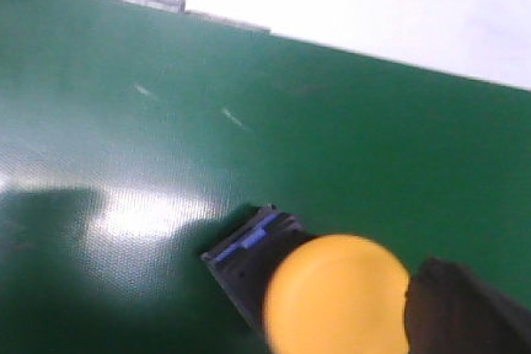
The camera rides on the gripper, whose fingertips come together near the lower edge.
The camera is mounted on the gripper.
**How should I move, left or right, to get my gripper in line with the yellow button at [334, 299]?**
Right

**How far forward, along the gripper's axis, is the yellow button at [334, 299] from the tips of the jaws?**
About 3.9 centimetres

